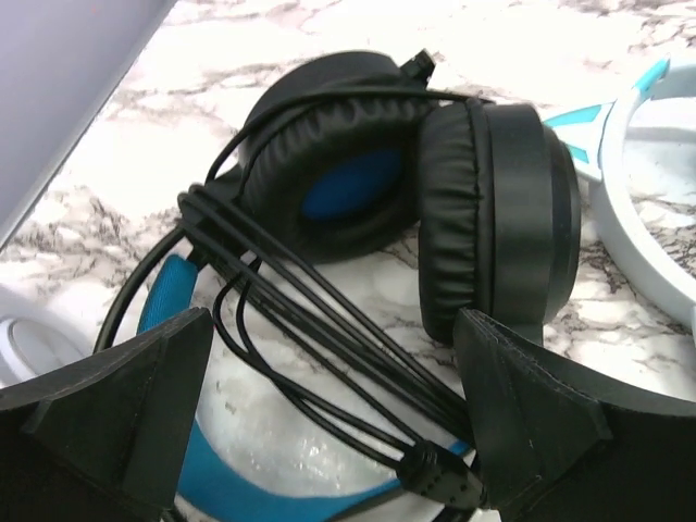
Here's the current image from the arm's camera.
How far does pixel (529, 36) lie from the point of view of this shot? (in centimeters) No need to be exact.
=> 33 centimetres
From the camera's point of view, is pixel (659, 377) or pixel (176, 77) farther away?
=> pixel (176, 77)
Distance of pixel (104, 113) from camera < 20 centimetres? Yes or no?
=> no
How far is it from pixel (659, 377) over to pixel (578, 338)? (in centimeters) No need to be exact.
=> 4 centimetres
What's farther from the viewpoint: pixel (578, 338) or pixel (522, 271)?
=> pixel (578, 338)
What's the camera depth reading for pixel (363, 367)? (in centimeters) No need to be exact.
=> 18 centimetres
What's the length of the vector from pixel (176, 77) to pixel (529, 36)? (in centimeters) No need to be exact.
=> 28 centimetres
